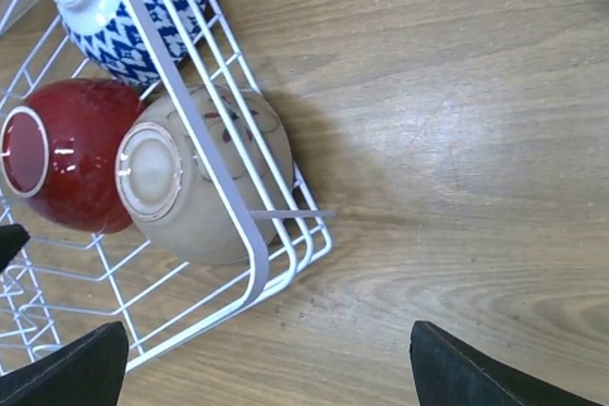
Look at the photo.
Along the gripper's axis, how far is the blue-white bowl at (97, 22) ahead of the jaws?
22.6cm.
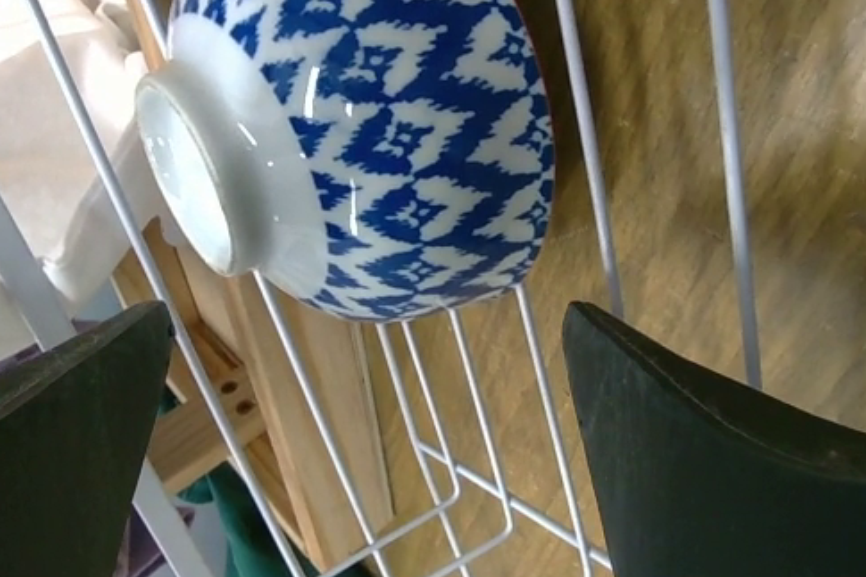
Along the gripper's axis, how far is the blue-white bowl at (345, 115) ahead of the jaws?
1.8cm.
